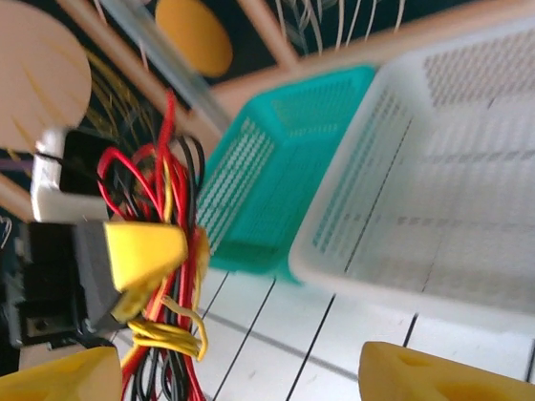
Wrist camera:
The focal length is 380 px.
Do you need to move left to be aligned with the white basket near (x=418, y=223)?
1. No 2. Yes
1
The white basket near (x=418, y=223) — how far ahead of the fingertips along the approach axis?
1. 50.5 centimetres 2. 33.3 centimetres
2
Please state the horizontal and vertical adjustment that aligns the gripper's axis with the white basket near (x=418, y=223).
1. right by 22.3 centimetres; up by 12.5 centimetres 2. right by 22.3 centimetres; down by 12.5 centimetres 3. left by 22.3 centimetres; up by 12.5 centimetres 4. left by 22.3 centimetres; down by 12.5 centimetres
2
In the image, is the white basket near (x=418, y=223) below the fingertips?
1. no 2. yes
1
